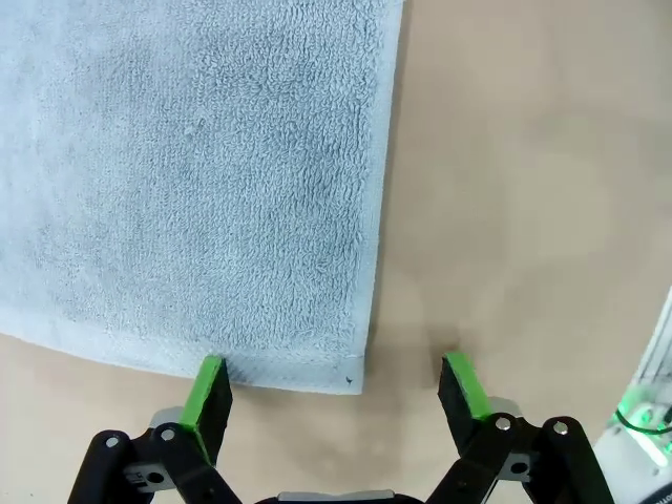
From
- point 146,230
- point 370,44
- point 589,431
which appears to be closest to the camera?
point 370,44

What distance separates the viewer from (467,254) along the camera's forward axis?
0.426 feet

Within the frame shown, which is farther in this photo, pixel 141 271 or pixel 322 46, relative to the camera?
pixel 141 271

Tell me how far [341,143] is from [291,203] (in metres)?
0.026

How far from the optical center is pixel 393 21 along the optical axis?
0.104m

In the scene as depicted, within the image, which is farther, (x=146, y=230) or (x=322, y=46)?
(x=146, y=230)

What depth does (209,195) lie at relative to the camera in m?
0.123

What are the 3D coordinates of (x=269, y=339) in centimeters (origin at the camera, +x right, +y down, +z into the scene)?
(-2.5, 3.1, 14.1)

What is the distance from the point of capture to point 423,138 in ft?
0.384

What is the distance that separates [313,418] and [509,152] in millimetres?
131

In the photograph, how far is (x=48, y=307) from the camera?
0.139 m

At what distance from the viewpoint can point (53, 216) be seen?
0.411ft

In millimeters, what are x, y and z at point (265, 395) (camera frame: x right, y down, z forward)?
(-29, 57, 151)

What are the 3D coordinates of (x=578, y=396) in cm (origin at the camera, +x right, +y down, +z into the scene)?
(12.0, 6.8, 15.3)

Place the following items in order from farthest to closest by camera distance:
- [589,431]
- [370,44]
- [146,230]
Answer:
[589,431] → [146,230] → [370,44]

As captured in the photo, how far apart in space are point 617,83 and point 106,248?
209 mm

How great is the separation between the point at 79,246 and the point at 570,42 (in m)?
0.204

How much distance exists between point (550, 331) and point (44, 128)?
223mm

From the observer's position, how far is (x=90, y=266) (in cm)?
13.2

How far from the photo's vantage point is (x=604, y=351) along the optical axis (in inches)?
5.71

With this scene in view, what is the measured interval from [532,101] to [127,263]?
0.523 ft

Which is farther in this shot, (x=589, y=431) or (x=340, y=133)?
(x=589, y=431)

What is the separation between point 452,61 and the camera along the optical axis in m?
0.108
